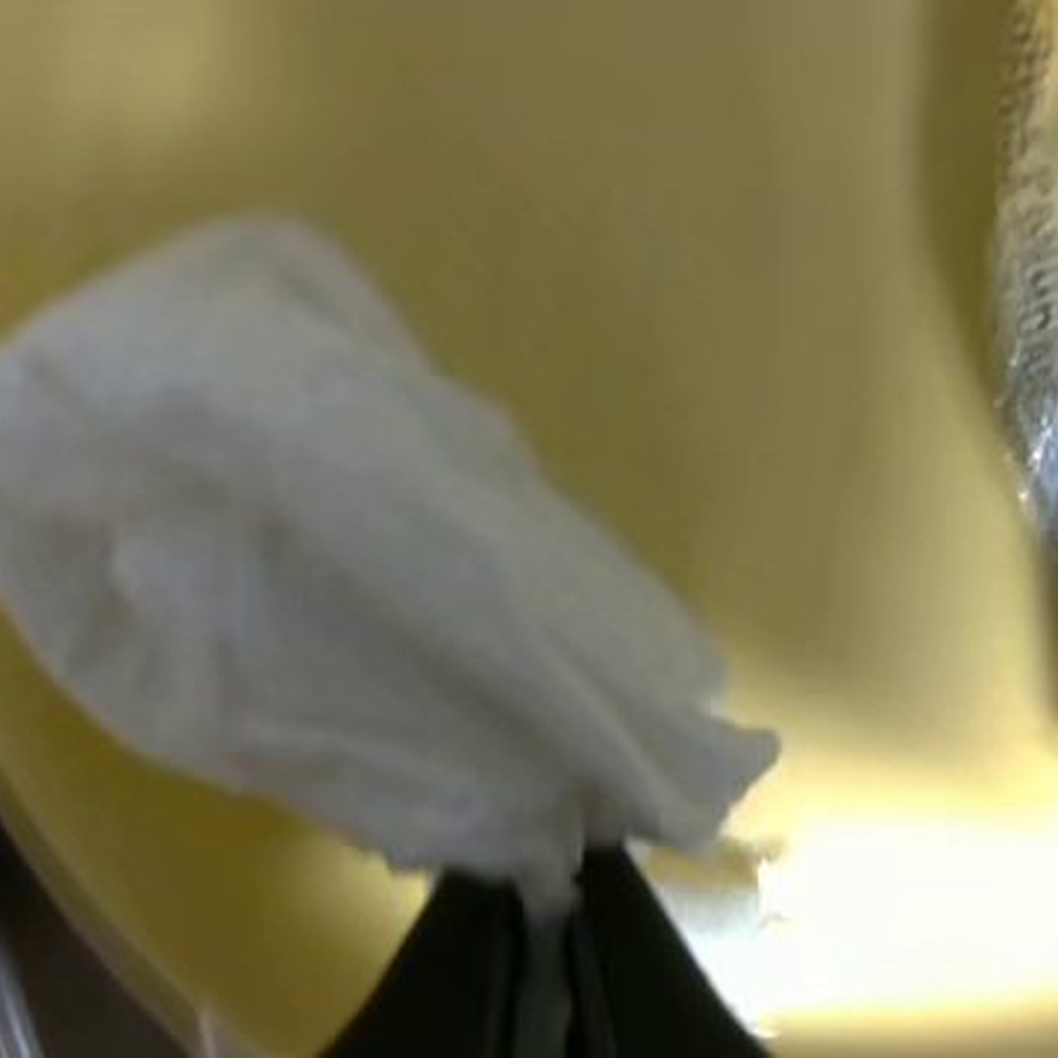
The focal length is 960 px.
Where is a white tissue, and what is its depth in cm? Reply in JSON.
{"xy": [298, 571], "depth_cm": 8.5}
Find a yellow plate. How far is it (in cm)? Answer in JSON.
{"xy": [656, 189], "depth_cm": 8.8}
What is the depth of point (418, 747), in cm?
8.8
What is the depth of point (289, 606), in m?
0.086
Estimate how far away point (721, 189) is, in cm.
8.8
